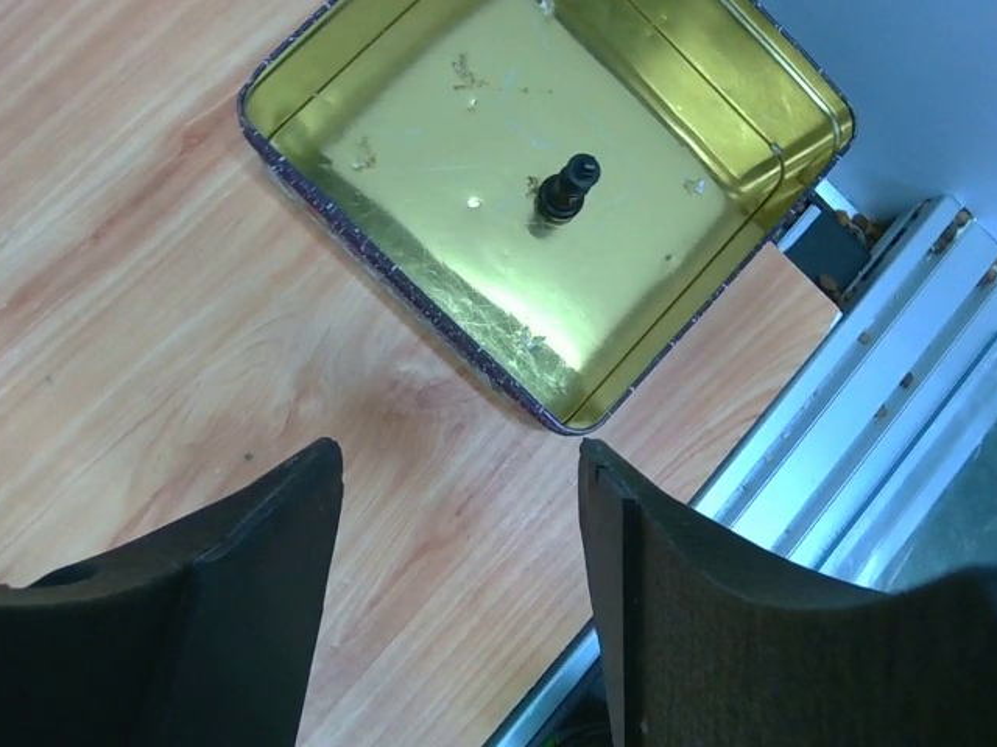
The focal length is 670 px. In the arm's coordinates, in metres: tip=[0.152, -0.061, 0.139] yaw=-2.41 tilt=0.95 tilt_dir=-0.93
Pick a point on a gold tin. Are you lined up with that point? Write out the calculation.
Gold tin: pixel (426, 101)
Where the gripper would land if it went straight down: (431, 441)
Error right in the image ≈ -0.003 m
Error up in the image ≈ 0.143 m
Image right, in the arm's axes = (cos(yaw), sin(yaw)) = (cos(-2.41), sin(-2.41)) = (-0.744, -0.668)
Image up, in the arm's axes = (-sin(yaw), cos(yaw)) = (0.668, -0.744)
Move = error right × image right + error up × image up = -0.003 × (-0.744, -0.668) + 0.143 × (0.668, -0.744) = (0.098, -0.104) m
New position = tip + move = (0.152, -0.061) + (0.098, -0.104) = (0.250, -0.165) m
Length of the move = √(0.098² + (-0.104)²) = 0.143 m
Lined up (within 0.02 m)? 0.143 ≥ 0.02, so no
